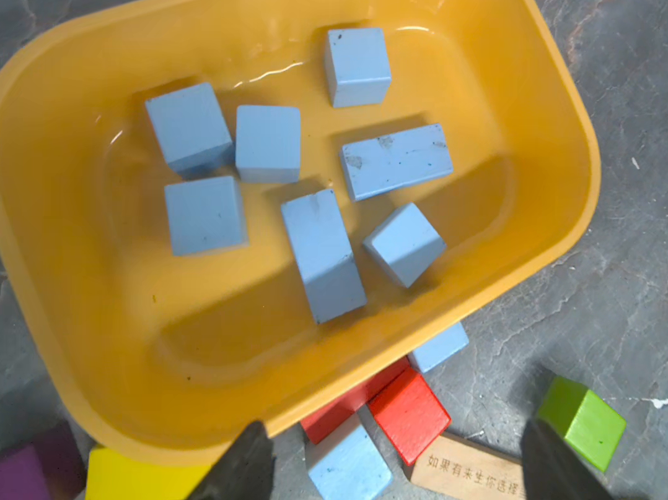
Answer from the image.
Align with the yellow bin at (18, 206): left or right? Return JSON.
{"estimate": "left"}
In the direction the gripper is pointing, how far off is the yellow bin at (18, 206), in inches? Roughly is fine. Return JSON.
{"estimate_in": 3}
